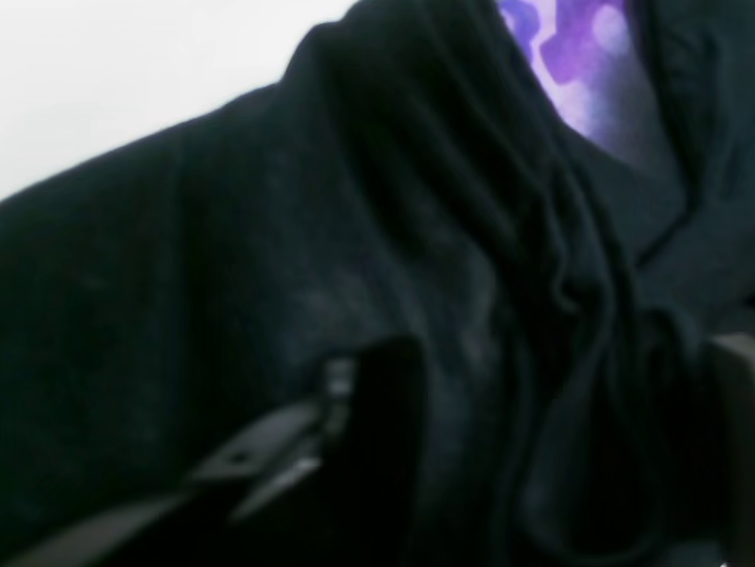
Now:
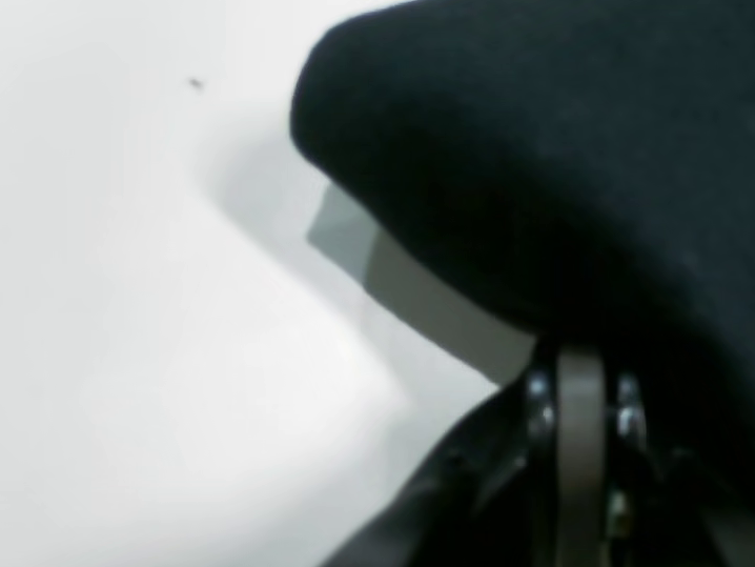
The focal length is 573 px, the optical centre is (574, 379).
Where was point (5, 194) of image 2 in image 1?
out of view
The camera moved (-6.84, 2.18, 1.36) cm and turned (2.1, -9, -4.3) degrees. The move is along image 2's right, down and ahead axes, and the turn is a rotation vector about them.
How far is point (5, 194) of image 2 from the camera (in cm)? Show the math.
In image 1: out of view, so can't triangulate
Depth by eye ≈ 10.4 cm
